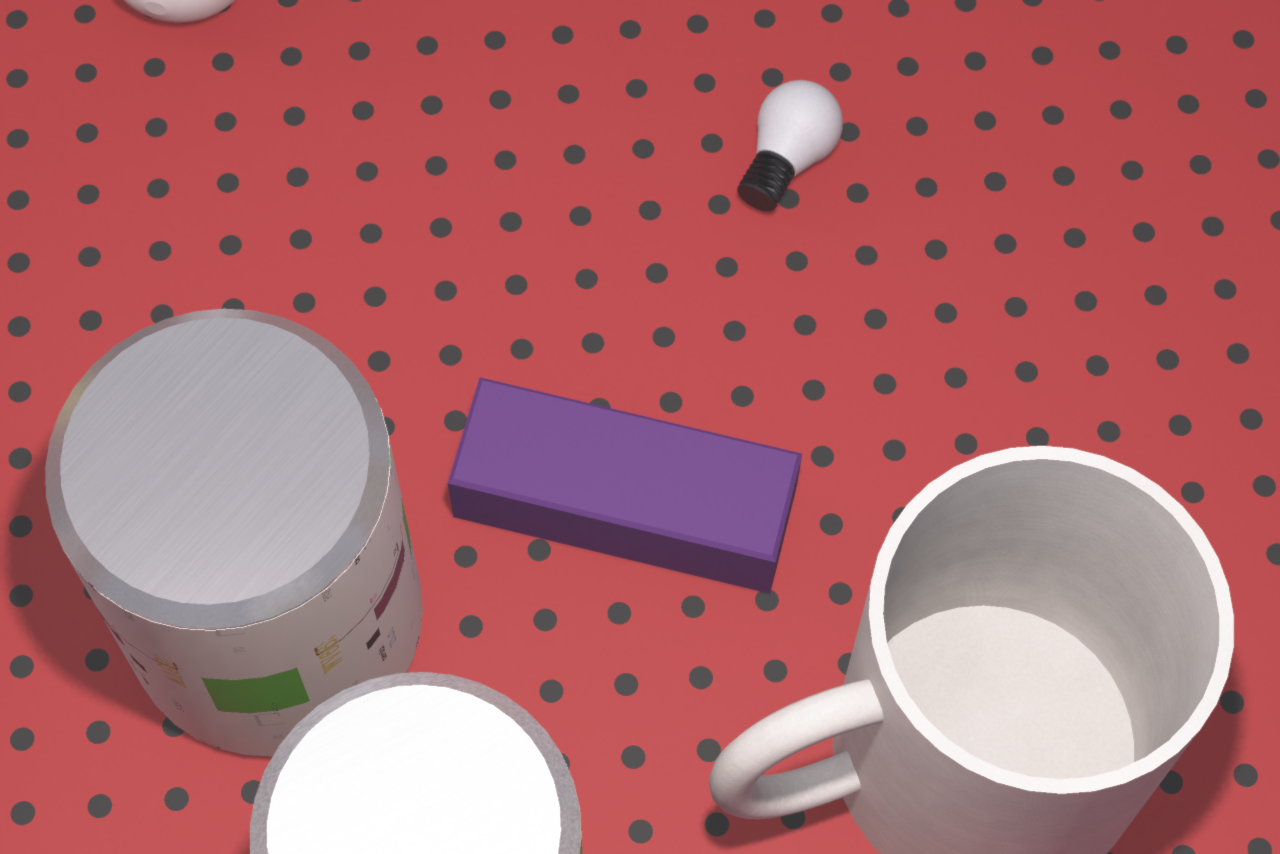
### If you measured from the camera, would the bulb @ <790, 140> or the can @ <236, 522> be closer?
the can

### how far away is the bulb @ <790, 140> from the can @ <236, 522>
approximately 0.210 m

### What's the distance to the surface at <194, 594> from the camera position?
approximately 0.552 m

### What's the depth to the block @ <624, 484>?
approximately 0.652 m

